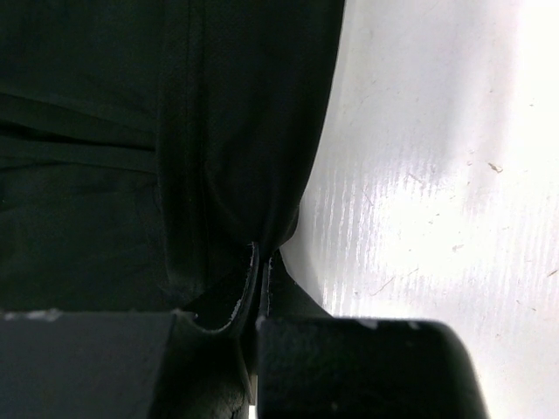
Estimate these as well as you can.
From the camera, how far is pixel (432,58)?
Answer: 14.6 cm
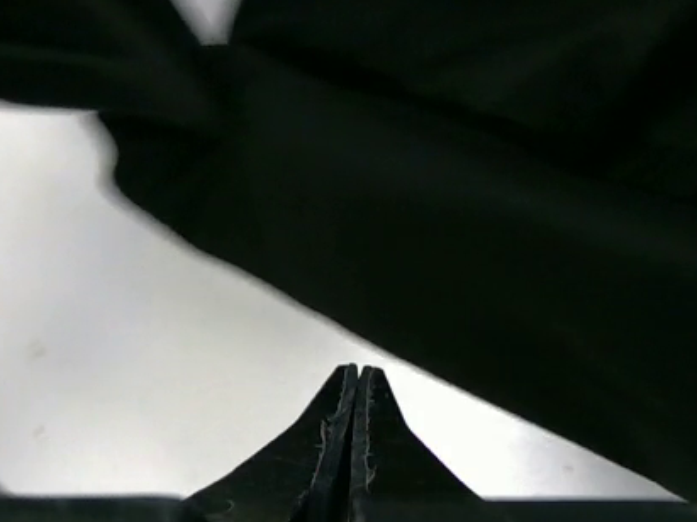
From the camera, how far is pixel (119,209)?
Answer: 30.0 cm
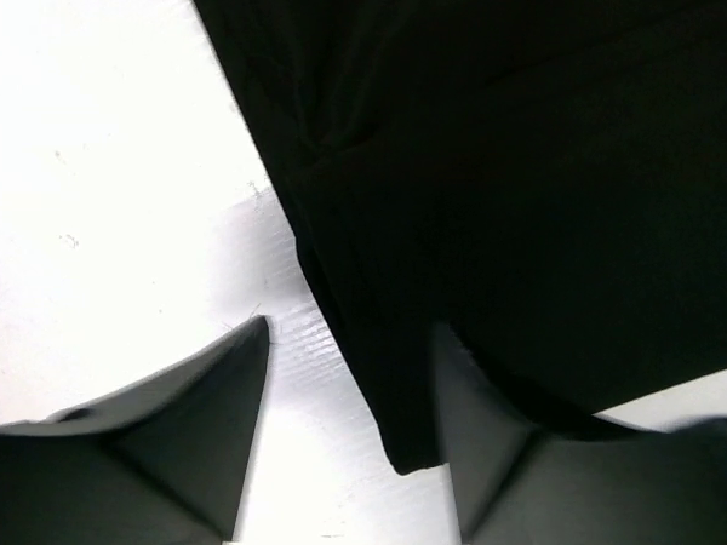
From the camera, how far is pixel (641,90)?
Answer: 14.5 cm
